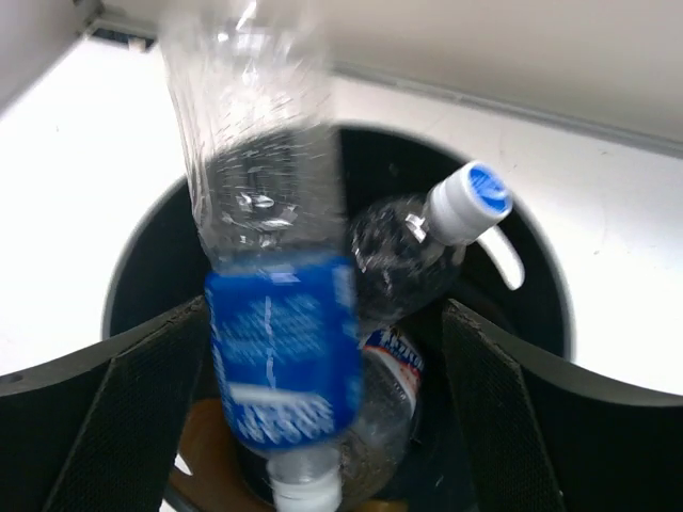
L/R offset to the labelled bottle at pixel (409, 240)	3.9cm to the right
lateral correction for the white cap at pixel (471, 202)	Right
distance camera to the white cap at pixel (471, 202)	17.8cm
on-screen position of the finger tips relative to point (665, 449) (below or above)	Above
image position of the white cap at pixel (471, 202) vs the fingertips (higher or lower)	Higher
